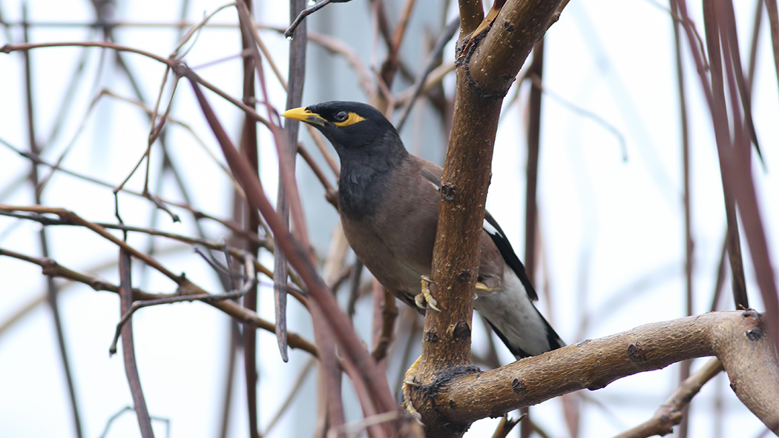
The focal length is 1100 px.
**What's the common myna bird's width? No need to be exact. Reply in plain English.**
About 8 cm.

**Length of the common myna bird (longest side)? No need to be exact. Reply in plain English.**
About 22 cm.

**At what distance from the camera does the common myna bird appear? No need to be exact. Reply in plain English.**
The common myna bird sits about 67 cm away.

